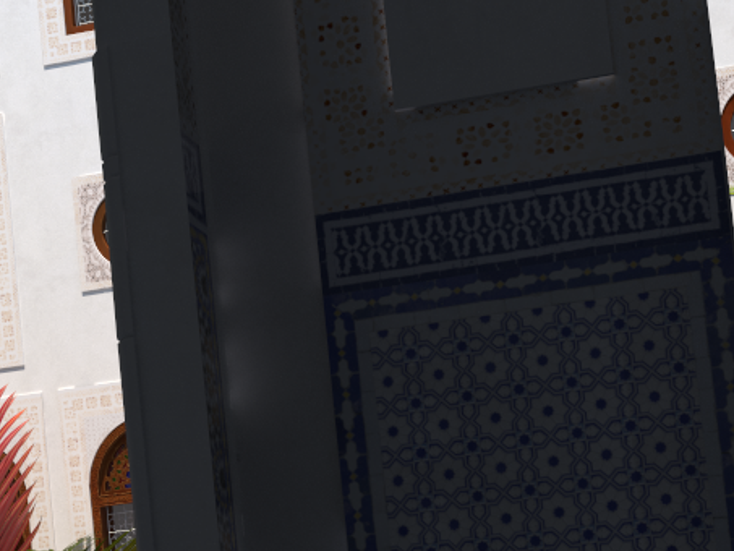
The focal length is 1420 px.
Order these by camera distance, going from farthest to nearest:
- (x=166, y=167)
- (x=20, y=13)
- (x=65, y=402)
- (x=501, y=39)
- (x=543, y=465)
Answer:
(x=20, y=13)
(x=65, y=402)
(x=501, y=39)
(x=543, y=465)
(x=166, y=167)

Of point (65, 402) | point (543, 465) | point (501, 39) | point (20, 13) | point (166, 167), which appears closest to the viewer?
point (166, 167)

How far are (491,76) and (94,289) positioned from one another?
544 cm

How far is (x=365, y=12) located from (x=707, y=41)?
1.31 ft

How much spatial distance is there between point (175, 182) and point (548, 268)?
437 millimetres

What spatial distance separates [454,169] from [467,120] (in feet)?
0.19

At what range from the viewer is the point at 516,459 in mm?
1595

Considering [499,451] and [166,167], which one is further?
[499,451]

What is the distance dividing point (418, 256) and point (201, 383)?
37 cm

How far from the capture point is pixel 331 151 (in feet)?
5.70

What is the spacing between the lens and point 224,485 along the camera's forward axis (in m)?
1.65

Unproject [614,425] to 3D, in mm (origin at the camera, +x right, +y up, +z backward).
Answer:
(277, -164, -1576)

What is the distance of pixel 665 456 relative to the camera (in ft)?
5.10

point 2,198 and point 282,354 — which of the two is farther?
point 2,198

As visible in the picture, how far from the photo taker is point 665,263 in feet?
5.27

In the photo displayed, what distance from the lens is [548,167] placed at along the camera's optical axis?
167 centimetres

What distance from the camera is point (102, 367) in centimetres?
684

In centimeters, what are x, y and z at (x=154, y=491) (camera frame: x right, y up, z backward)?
(-21, -21, -139)

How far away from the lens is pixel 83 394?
6833mm

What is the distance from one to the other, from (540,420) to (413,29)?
48 cm

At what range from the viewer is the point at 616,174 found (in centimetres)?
164

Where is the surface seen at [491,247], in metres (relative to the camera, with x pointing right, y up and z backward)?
(0.14, 0.03, -1.66)

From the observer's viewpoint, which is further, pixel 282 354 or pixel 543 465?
pixel 282 354
